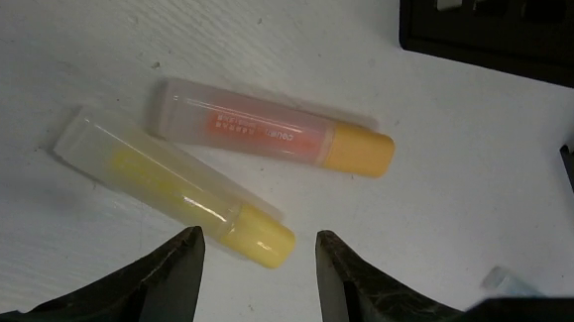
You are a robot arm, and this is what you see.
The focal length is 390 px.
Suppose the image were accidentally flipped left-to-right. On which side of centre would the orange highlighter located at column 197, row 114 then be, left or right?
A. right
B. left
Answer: A
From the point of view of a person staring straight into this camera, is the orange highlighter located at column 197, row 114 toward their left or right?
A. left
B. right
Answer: B
